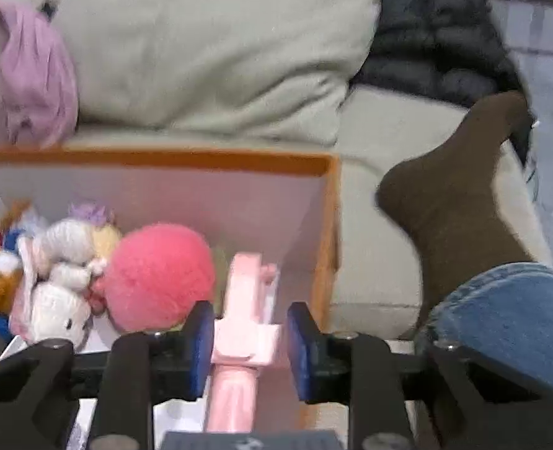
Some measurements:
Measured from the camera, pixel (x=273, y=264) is 34.5 cm away.
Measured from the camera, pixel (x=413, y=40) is 53.4 cm away.
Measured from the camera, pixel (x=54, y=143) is 51.0 cm away.
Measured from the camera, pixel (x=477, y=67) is 53.6 cm away.
